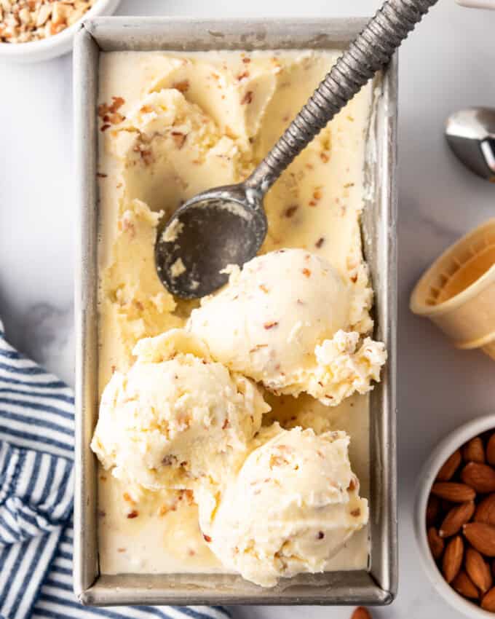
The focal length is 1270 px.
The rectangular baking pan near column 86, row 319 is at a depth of 49.2 cm.
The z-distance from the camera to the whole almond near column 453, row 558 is 55.7 cm.
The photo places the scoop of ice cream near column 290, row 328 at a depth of 48.6 cm.
